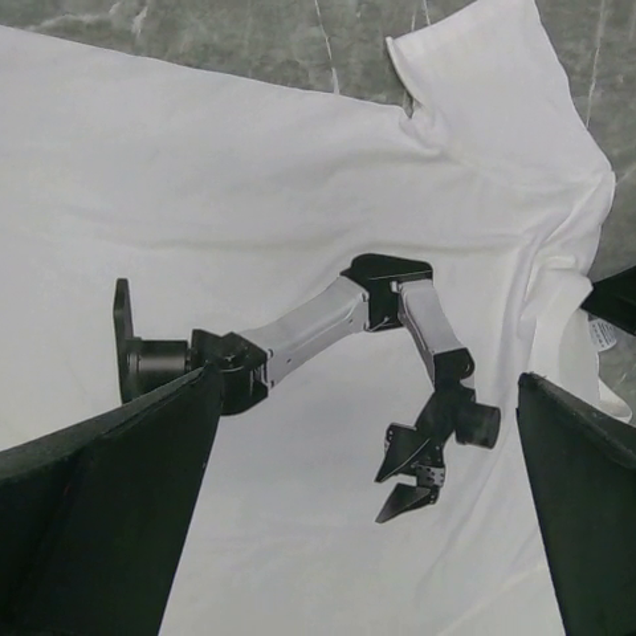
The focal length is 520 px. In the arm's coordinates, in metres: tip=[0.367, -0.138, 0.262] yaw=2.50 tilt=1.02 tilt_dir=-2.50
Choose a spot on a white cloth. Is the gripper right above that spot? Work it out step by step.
White cloth: at (228, 192)
Spot straight below the gripper: (237, 369)
Error right in the image ≈ -0.011 m
Error up in the image ≈ 0.127 m
Image right, in the arm's axes = (cos(yaw), sin(yaw)) = (cos(2.50), sin(2.50)) = (-0.801, 0.598)
Image up, in the arm's axes = (-sin(yaw), cos(yaw)) = (-0.598, -0.801)
Move = error right · image right + error up · image up = -0.011 · (-0.801, 0.598) + 0.127 · (-0.598, -0.801) = (-0.067, -0.108) m
Target = tip + move = (0.367, -0.138) + (-0.067, -0.108) = (0.300, -0.246) m
Distance to move = √((-0.067)² + (-0.108)²) = 0.127 m
Lined up (within 0.02 m)? 0.127 ≥ 0.02, so no
